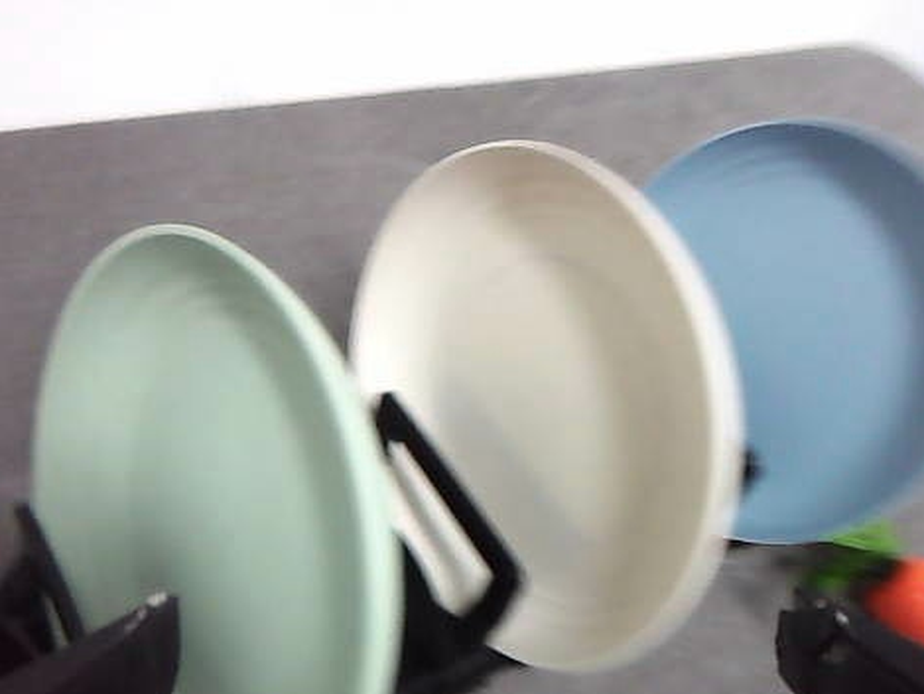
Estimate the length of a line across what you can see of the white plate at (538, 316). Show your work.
True span ≈ 19.7 cm
Edge pixels: (447, 161), (677, 621)
Span in pixels = √((677 - 447)² + (621 - 161)²) = 514 px
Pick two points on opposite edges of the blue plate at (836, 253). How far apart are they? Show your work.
True span ≈ 19.3 cm
Edge pixels: (788, 123), (887, 507)
Span in pixels = √((887 - 788)² + (507 - 123)²) = 397 px
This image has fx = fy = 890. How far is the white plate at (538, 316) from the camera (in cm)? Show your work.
Distance = focal length × true span / span in pixels = 890 × 19.7 / 514 = 34.1 cm
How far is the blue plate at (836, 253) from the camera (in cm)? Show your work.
Distance = focal length × true span / span in pixels = 890 × 19.3 / 397 = 43.3 cm
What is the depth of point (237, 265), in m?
0.268
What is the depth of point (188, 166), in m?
0.587
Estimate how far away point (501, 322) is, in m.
0.381
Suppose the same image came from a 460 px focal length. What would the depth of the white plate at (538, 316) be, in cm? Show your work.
Distance = focal length × true span / span in pixels = 460 × 19.7 / 514 = 17.6 cm
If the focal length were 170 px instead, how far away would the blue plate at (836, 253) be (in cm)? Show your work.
Distance = focal length × true span / span in pixels = 170 × 19.3 / 397 = 8.3 cm
